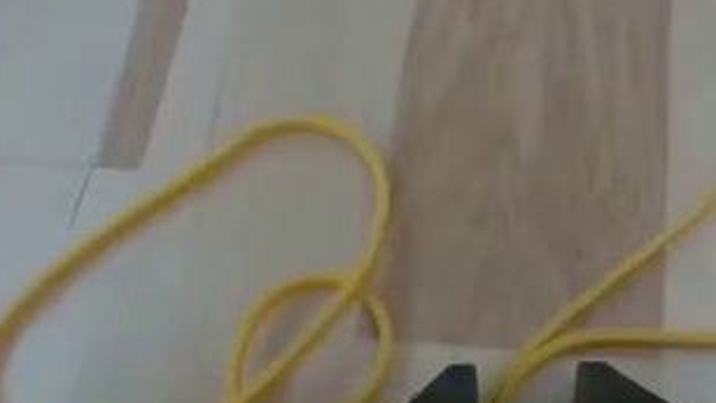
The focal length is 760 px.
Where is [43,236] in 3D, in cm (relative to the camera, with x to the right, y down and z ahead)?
(-4.5, 0.5, 11.6)

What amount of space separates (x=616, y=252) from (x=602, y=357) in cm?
1.5

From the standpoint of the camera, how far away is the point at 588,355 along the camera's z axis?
0.10 m

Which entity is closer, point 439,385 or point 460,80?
point 439,385

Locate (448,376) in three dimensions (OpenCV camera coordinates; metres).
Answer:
(0.012, 0.023, 0.097)

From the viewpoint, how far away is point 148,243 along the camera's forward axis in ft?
0.37

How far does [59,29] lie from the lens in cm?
13.1

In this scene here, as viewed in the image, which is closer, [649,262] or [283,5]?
[649,262]

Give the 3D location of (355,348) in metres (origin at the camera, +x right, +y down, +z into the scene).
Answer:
(0.000, 0.020, 0.103)

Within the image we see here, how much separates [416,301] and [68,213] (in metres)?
0.05

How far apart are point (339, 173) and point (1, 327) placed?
52 millimetres

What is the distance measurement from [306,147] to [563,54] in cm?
4.2

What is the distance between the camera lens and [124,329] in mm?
109

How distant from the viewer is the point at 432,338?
0.10m

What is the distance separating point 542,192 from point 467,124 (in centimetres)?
1.6

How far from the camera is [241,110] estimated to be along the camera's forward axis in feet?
0.40

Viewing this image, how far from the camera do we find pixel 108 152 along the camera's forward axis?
0.395ft

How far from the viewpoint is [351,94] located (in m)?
0.12

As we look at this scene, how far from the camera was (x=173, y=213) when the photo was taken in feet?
0.38

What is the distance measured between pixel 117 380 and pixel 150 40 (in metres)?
0.05
